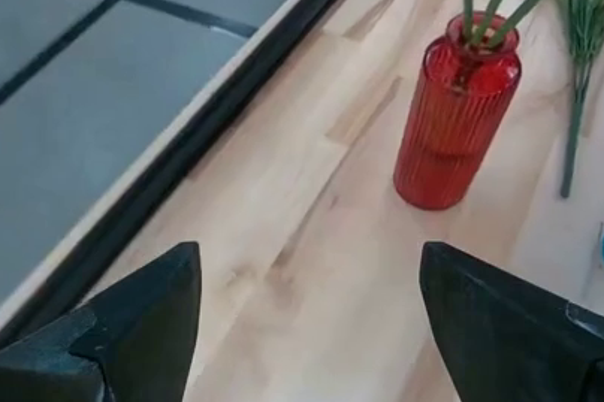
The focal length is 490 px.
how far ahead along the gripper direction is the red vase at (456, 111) 169 mm more.
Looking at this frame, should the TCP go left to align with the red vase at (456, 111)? No
